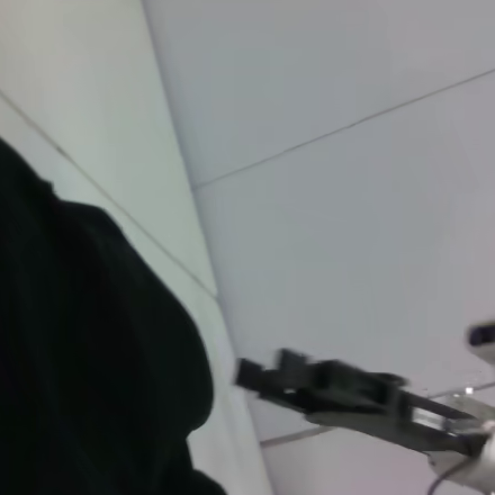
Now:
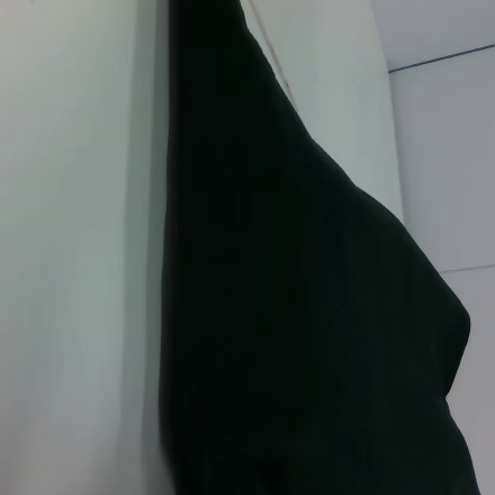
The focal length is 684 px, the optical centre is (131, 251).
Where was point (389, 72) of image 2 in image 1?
out of view
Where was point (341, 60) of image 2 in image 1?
[61, 11]
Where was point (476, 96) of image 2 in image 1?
[216, 4]
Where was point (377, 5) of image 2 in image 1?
out of view
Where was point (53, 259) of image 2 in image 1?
out of view
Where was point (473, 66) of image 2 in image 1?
out of view
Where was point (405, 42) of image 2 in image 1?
out of view
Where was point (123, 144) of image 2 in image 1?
out of view
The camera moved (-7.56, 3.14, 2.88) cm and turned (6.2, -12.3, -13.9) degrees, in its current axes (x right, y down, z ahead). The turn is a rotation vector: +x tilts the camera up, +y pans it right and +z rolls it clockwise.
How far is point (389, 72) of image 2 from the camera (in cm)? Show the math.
Match in image 1: out of view, so can't triangulate
Depth ≈ 116.2 cm
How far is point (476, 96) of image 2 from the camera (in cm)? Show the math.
Match in image 1: (216, 4)
Lens distortion: too large to triangulate
Depth ≈ 106.8 cm
